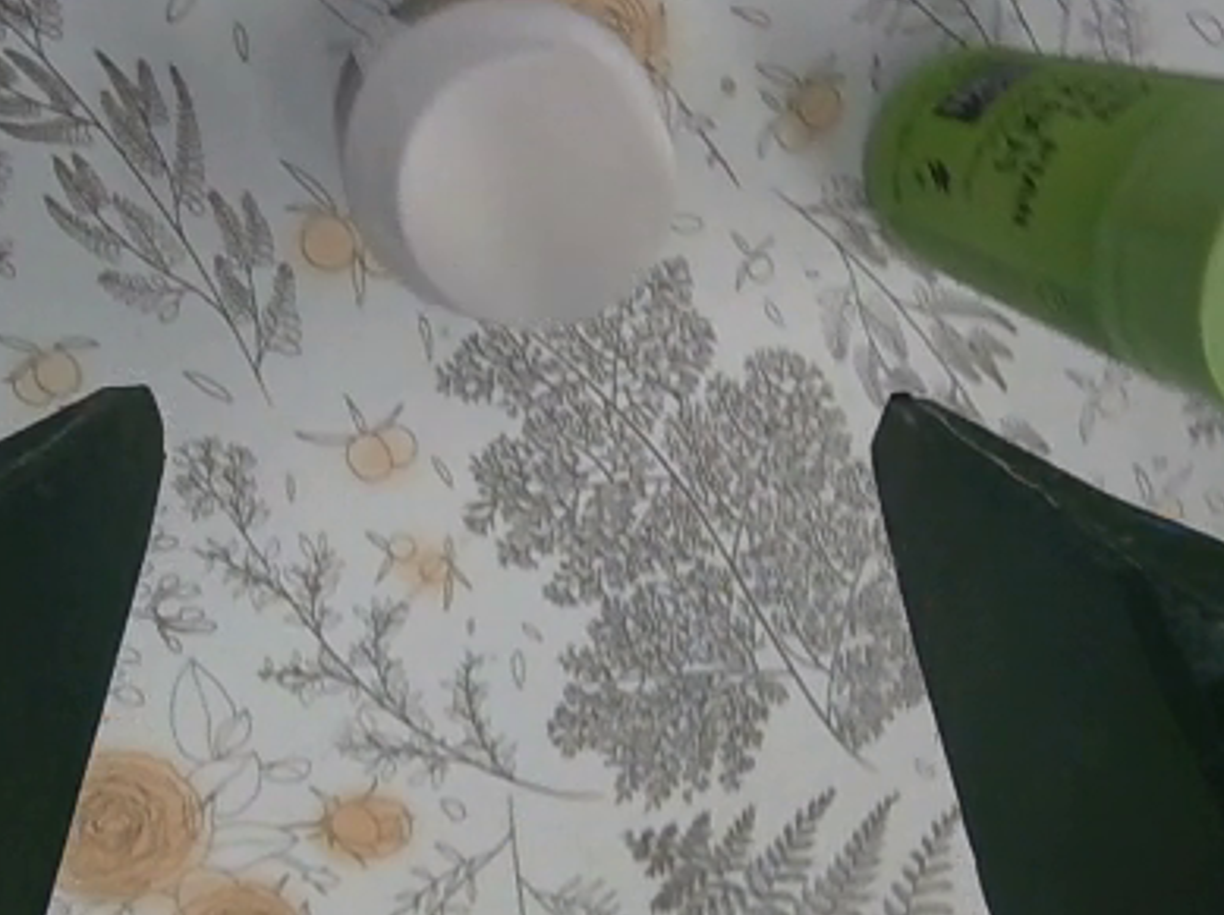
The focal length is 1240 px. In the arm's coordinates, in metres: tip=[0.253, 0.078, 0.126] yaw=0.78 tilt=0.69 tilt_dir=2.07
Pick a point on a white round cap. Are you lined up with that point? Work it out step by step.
White round cap: at (508, 143)
Spot straight below the gripper: (407, 254)
Error right in the picture ≈ 0.003 m
Error up in the picture ≈ 0.031 m
Picture right, in the arm's axes = (cos(yaw), sin(yaw)) = (cos(0.78), sin(0.78)) = (0.711, 0.703)
Picture up, in the arm's axes = (-sin(yaw), cos(yaw)) = (-0.703, 0.711)
Move = error right · picture right + error up · picture up = 0.003 · (0.711, 0.703) + 0.031 · (-0.703, 0.711) = (-0.020, 0.024) m
Goal = tip + move = (0.253, 0.078) + (-0.020, 0.024) = (0.233, 0.102) m
Length of the move = √((-0.020)² + 0.024²) = 0.031 m
Lined up (within 0.02 m)? 0.031 ≥ 0.02, so no
